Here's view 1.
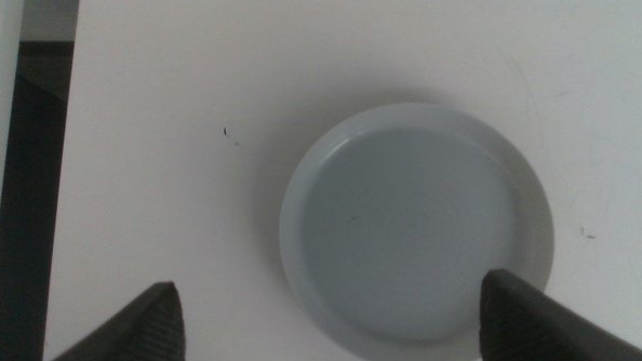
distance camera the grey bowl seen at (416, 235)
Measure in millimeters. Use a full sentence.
From the look of it, the grey bowl seen at (416, 235) is 336 mm from the camera.

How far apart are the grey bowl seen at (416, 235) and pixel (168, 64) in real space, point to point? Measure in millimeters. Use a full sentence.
The Euclidean distance from the grey bowl seen at (416, 235) to pixel (168, 64) measures 224 mm.

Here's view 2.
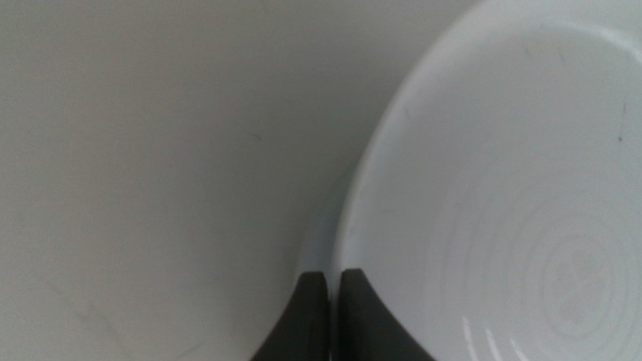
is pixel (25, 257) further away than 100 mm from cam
yes

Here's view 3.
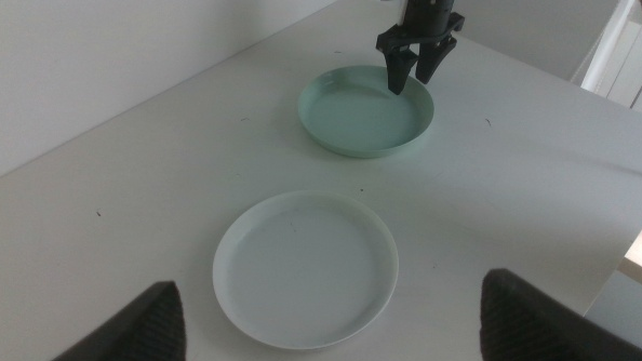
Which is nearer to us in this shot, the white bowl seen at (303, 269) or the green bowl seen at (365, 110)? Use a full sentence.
Between the white bowl seen at (303, 269) and the green bowl seen at (365, 110), the one closer to the camera is the white bowl.

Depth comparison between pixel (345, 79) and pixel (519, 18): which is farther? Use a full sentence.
In this photo, of pixel (345, 79) and pixel (519, 18), the more distant one is pixel (519, 18).

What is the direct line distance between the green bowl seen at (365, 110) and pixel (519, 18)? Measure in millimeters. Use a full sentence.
Measured in 3D, the distance from the green bowl seen at (365, 110) to pixel (519, 18) is 381 mm.

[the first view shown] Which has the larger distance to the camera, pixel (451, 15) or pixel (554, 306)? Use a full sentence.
Between pixel (451, 15) and pixel (554, 306), the one lying at greater depth is pixel (451, 15).

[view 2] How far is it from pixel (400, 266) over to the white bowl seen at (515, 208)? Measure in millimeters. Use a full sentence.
The actual distance between pixel (400, 266) and the white bowl seen at (515, 208) is close to 39 mm.

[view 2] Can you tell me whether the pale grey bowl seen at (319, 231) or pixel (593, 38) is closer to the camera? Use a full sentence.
Of the two, the pale grey bowl seen at (319, 231) and pixel (593, 38), the one nearest the camera is pixel (593, 38).

